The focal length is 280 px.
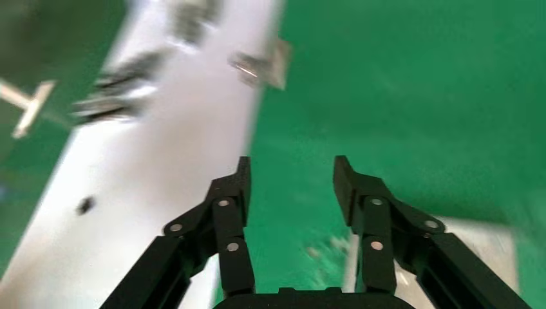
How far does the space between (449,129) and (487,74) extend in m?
0.079

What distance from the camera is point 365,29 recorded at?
37.3 cm

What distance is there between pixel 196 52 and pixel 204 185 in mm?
246

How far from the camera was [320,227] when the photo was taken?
27.4 centimetres

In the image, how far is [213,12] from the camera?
0.500m

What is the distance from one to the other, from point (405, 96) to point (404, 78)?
0.027 meters

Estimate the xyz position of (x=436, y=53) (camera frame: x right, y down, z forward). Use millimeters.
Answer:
(189, -121, 324)

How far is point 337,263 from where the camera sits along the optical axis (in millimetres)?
256

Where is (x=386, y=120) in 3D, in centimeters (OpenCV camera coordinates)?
(12.2, -4.0, 30.1)

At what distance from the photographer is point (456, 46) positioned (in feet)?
1.052

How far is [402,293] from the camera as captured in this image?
0.230 m

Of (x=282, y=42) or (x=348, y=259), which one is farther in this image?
(x=282, y=42)

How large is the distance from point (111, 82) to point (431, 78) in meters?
0.498

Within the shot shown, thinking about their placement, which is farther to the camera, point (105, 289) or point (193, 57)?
point (193, 57)

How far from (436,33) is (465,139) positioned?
15.0 centimetres

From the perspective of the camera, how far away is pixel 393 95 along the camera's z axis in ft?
1.029

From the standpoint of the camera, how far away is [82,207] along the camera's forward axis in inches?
14.88

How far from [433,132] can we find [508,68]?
0.108 metres

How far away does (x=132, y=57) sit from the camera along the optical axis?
0.508 m

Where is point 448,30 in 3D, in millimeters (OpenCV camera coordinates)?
(210, -153, 334)

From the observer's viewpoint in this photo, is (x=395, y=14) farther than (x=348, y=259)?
Yes
